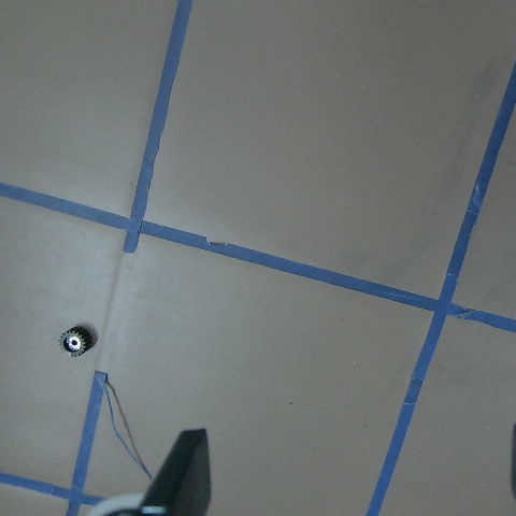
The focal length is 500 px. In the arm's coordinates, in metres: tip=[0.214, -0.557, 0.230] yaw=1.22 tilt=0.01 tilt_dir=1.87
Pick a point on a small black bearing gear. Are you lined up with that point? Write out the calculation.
Small black bearing gear: pixel (77, 339)
Going straight down, the gripper lands at: (334, 300)
Offset right in the image ≈ -0.200 m
Offset up in the image ≈ -0.025 m
Image right, in the arm's axes = (cos(yaw), sin(yaw)) = (cos(1.22), sin(1.22)) = (0.344, 0.939)
Image up, in the arm's axes = (-sin(yaw), cos(yaw)) = (-0.939, 0.344)
Move = offset right × image right + offset up × image up = -0.200 × (0.344, 0.939) + (-0.025) × (-0.939, 0.344) = (-0.045, -0.196) m
Target = tip + move = (0.214, -0.557) + (-0.045, -0.196) = (0.169, -0.753) m
Distance to move = √((-0.045)² + (-0.196)²) = 0.201 m
Lined up (within 0.02 m)? 0.201 ≥ 0.02, so no
